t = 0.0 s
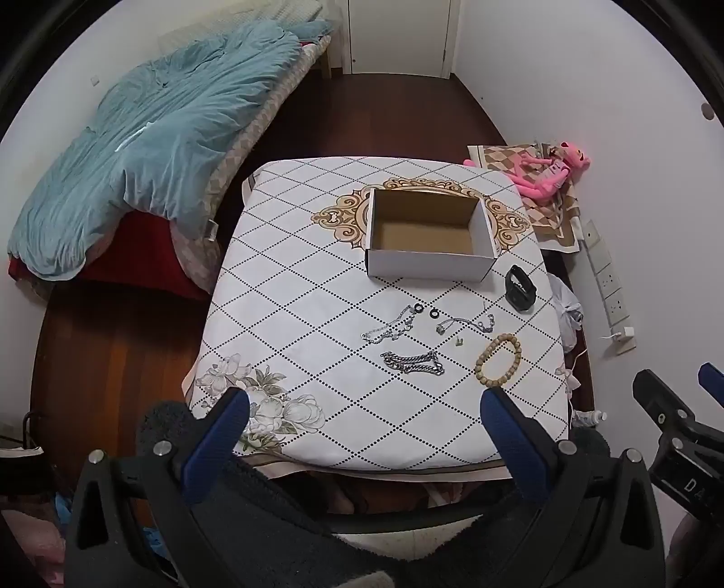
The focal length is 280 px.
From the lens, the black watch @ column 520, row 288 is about 37.0 centimetres away.
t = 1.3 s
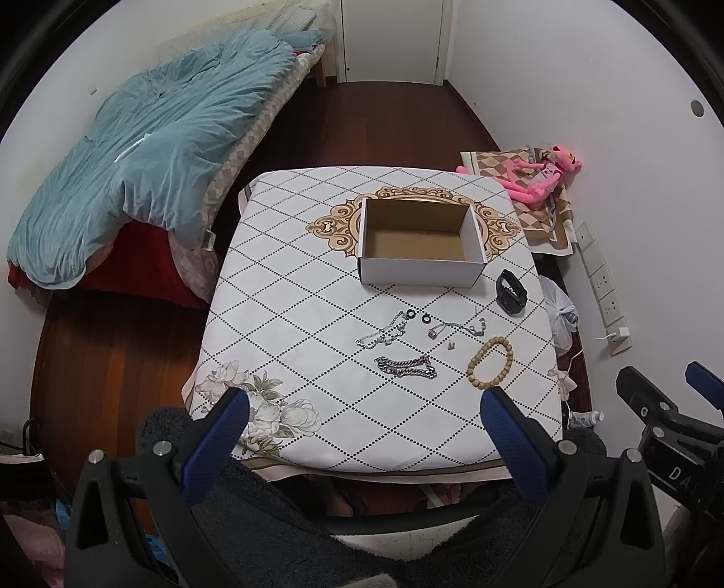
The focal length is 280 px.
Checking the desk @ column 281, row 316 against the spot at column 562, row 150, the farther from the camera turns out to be the spot at column 562, row 150.
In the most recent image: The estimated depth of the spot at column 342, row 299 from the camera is 42.0 centimetres.
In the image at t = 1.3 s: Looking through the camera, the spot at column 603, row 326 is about 62.8 centimetres away.
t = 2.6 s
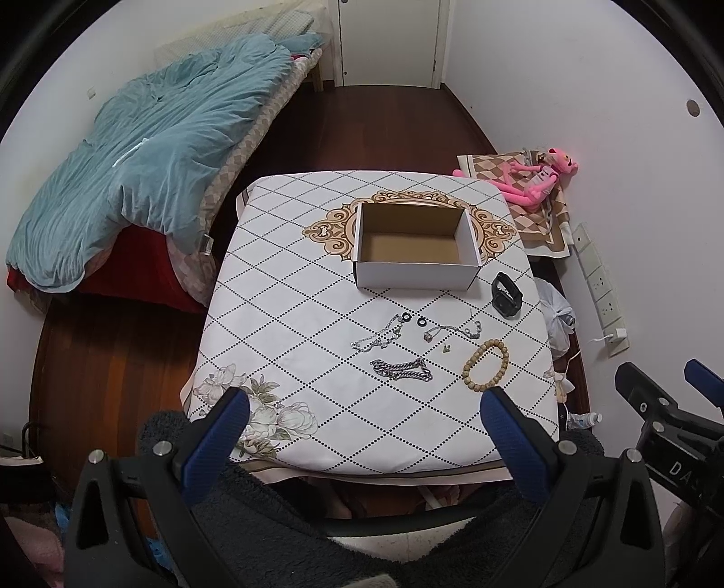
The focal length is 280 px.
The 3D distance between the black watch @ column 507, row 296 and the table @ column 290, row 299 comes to 33.9 centimetres.
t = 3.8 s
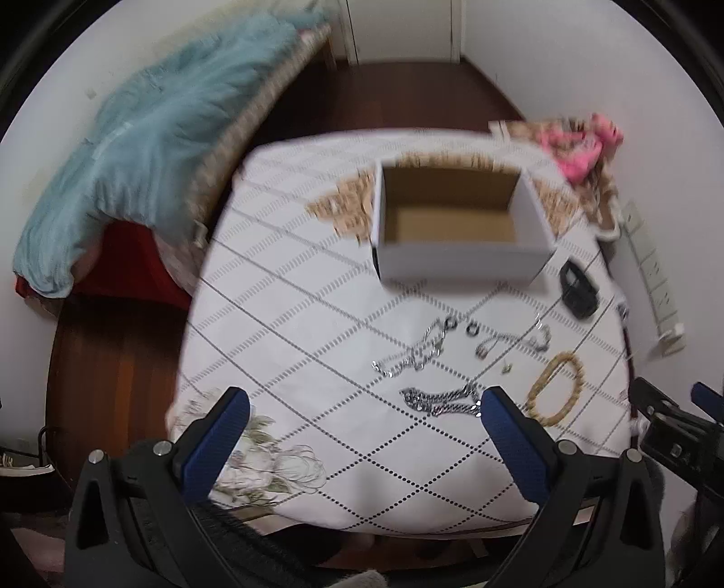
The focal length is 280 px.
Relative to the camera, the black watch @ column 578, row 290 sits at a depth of 24.1 centimetres.
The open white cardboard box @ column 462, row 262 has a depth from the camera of 25.7 centimetres.
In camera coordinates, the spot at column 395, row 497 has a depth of 21.7 centimetres.
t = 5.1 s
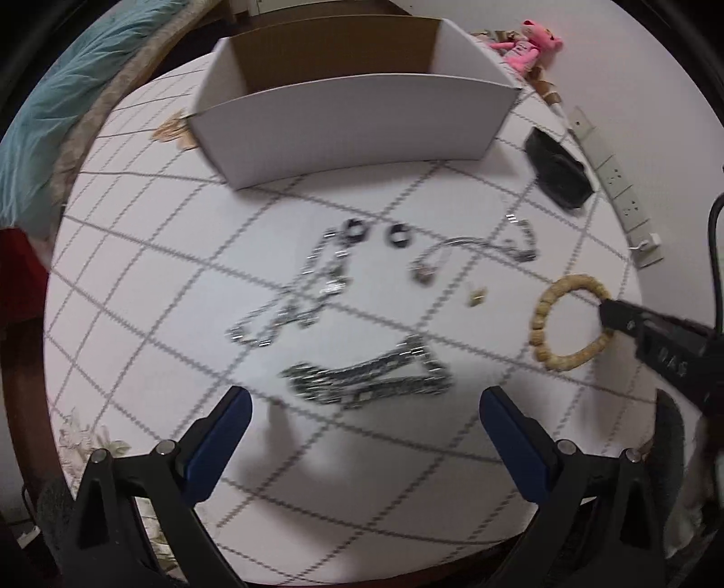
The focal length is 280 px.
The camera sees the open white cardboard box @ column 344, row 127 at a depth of 12.7 centimetres.
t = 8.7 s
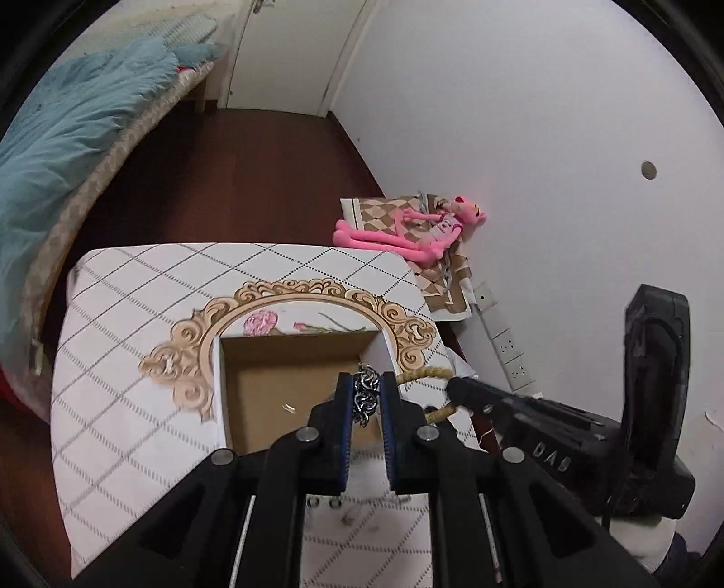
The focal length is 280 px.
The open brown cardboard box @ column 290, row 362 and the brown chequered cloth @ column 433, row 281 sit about 65.7 centimetres from each other.
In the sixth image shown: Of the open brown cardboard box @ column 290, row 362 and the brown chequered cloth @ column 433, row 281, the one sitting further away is the brown chequered cloth.
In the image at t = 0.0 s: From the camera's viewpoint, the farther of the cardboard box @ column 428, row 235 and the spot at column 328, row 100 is the spot at column 328, row 100.
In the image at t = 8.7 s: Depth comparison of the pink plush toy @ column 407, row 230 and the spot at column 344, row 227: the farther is the pink plush toy @ column 407, row 230.
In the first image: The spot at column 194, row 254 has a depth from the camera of 53.8 centimetres.
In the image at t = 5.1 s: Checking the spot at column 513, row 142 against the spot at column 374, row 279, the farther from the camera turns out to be the spot at column 513, row 142.
